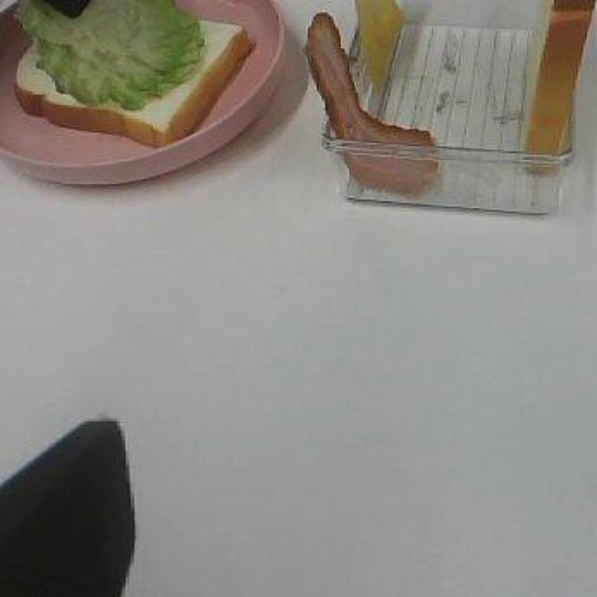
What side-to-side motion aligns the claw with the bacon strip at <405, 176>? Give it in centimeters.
1.7 cm right
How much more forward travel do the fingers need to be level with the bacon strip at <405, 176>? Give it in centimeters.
34.7 cm
